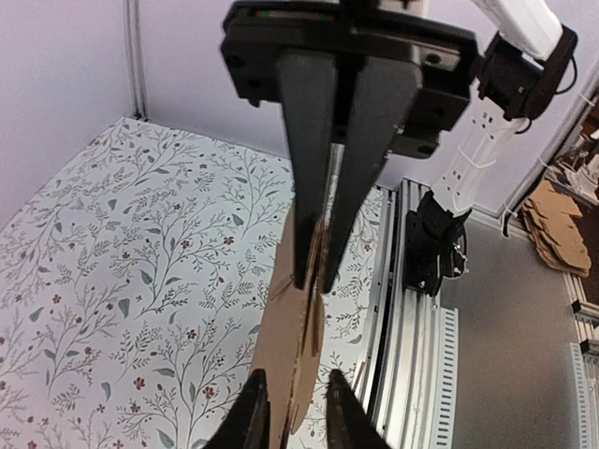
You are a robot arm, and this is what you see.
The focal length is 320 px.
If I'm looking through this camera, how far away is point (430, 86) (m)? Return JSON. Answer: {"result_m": 0.105}
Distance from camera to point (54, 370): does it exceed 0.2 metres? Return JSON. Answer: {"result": true}
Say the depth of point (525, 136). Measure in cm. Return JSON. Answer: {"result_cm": 57.7}
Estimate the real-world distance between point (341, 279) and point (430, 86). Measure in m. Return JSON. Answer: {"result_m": 0.451}
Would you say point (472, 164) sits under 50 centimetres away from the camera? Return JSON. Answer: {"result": true}
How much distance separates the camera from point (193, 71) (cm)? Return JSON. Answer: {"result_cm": 69.2}
